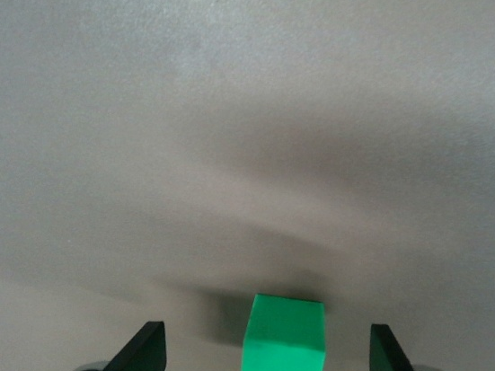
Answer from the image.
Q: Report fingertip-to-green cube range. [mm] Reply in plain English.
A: Distance from the fingertips to the green cube: 25 millimeters.
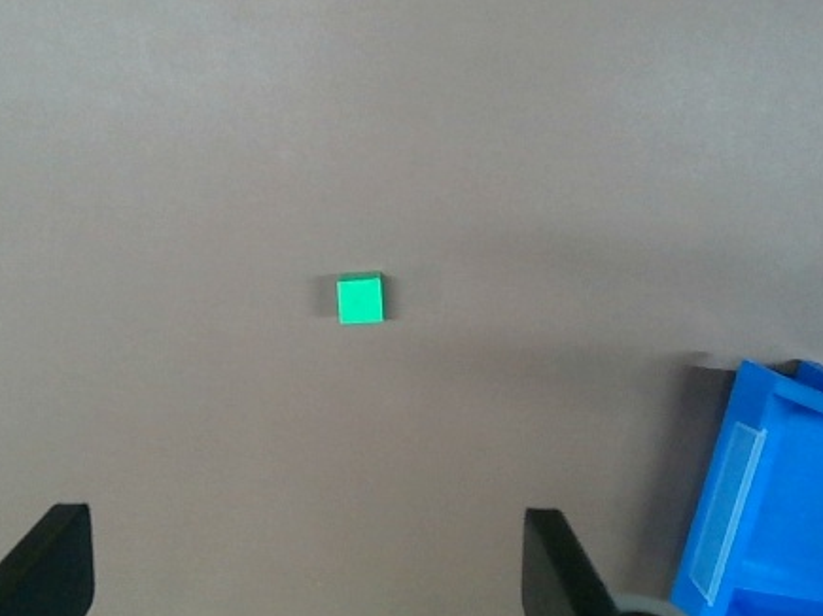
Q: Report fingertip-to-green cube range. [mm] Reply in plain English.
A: Distance from the fingertips to the green cube: 432 millimeters.
